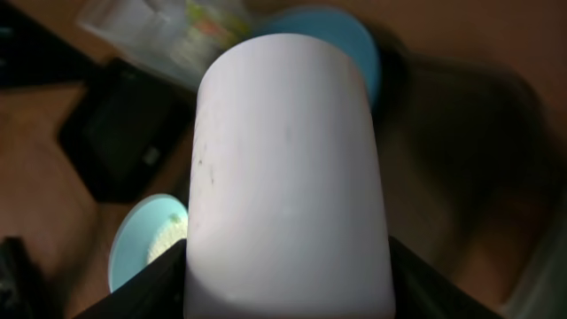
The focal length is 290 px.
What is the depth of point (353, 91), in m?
0.09
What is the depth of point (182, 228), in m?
0.34
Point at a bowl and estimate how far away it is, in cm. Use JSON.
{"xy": [160, 207], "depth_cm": 32.8}
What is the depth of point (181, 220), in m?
0.34
